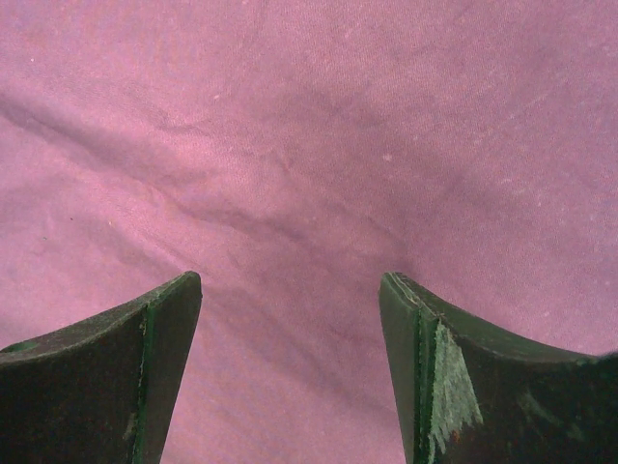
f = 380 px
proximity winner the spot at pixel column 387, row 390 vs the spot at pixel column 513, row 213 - The spot at pixel column 513, row 213
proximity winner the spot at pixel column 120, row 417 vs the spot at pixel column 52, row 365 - The spot at pixel column 52, row 365
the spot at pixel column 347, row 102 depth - 19.2 centimeters
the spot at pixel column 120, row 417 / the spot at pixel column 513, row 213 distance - 18.1 centimeters
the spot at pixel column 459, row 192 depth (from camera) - 18.8 centimeters
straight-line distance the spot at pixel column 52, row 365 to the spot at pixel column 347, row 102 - 16.9 centimeters
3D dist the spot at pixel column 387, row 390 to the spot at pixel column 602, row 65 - 18.9 centimeters
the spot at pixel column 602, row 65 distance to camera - 16.7 centimeters
